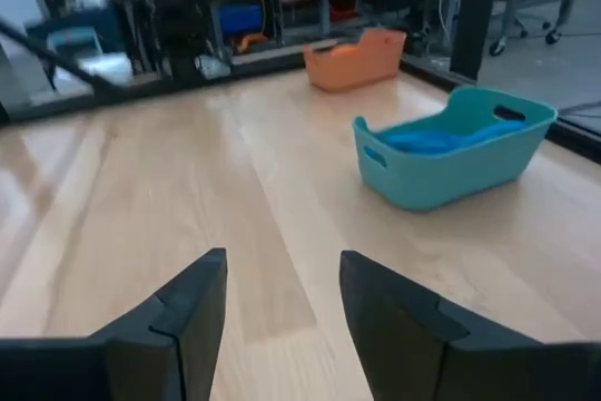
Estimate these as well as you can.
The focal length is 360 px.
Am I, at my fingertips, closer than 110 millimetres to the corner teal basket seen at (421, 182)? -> No
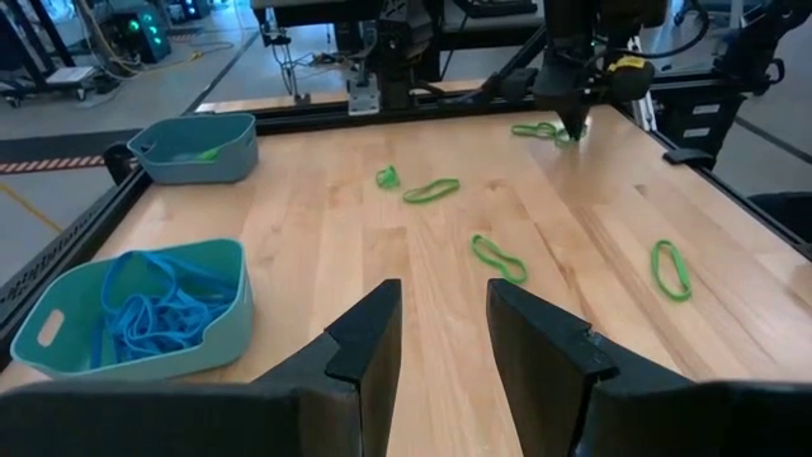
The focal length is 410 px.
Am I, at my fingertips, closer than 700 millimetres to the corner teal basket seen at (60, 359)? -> Yes
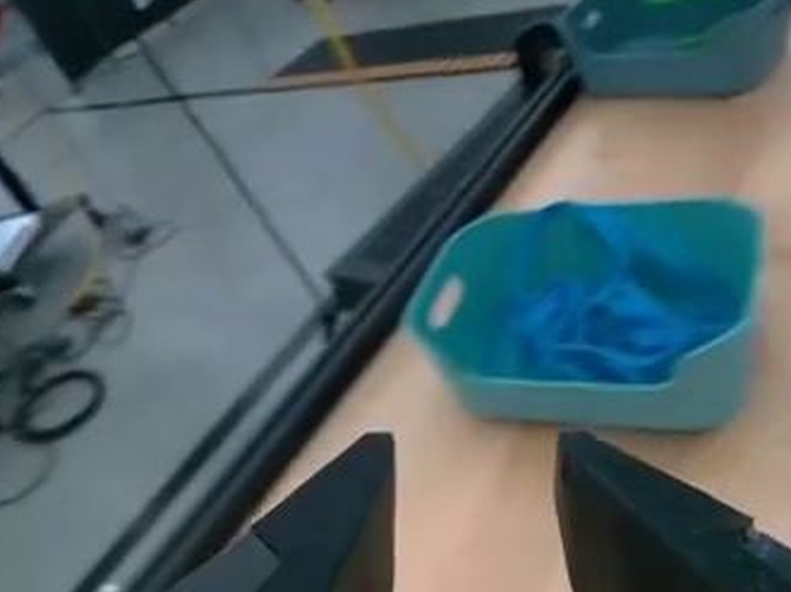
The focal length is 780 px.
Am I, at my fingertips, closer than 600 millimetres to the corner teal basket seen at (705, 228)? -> Yes
